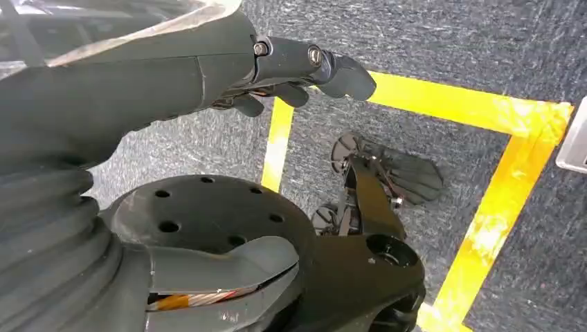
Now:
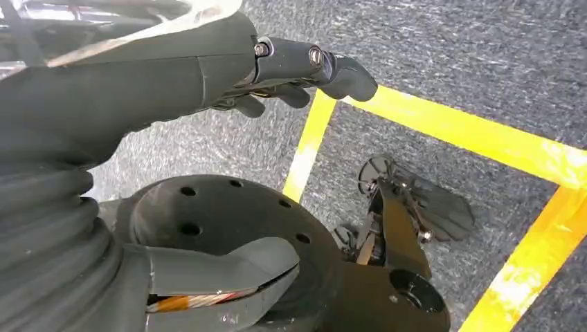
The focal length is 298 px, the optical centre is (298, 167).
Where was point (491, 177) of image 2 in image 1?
[452, 137]
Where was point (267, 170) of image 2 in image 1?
[242, 165]
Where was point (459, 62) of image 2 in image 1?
[408, 33]
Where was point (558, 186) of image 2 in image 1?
[510, 136]
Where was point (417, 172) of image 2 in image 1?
[385, 143]
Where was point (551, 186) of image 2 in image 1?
[504, 137]
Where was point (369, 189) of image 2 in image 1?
[343, 166]
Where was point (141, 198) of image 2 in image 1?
[118, 207]
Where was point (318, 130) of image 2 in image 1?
[286, 117]
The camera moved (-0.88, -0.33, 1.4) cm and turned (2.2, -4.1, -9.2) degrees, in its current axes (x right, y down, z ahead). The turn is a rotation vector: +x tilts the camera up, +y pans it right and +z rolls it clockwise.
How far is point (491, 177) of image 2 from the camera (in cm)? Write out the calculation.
Same point in image 1: (452, 137)
Lens distortion: small
Without the rotation = (452, 137) rotated by (-2.2, 4.1, 9.2) degrees = (482, 175)
Disparity in x = 482 - 491 = -9 px, too small to triangulate
Depth by eye ~ 52.0 cm
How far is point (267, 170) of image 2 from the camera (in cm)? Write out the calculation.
Same point in image 1: (242, 165)
Lens distortion: small
Without the rotation = (242, 165) rotated by (-2.2, 4.1, 9.2) degrees = (264, 169)
Disparity in x = 264 - 267 = -3 px, too small to triangulate
Depth by eye ~ 84.7 cm
